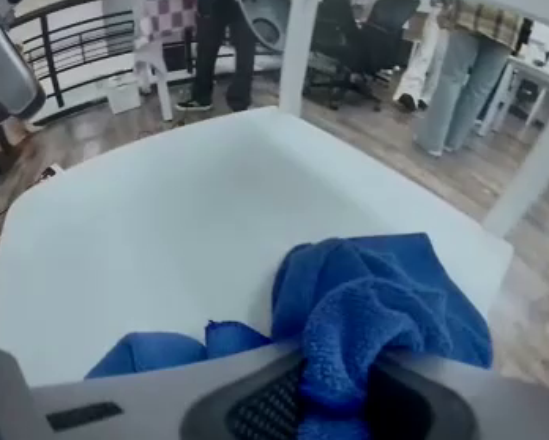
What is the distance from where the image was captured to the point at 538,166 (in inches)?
4.39

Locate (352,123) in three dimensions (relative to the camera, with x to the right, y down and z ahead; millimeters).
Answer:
(500, -654, 1458)

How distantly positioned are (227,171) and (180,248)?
0.319 feet

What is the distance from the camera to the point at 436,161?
1.125 m

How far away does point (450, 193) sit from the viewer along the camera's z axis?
0.909 meters

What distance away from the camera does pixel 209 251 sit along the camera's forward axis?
172 mm

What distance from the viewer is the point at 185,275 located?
6.27 inches

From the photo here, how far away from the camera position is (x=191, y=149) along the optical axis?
0.912 ft

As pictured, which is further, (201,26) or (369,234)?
(201,26)

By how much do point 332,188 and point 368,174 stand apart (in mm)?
51

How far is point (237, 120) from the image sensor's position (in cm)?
33.7

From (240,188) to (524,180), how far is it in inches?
9.97

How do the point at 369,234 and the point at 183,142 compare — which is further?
the point at 183,142

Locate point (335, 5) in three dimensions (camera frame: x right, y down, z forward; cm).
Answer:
(45.4, -208.6, 177.7)

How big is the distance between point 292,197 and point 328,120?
146.8 centimetres

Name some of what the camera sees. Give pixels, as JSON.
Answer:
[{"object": "blue cloth", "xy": [360, 322]}]

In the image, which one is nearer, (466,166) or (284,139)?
(284,139)

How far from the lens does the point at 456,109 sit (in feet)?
3.538
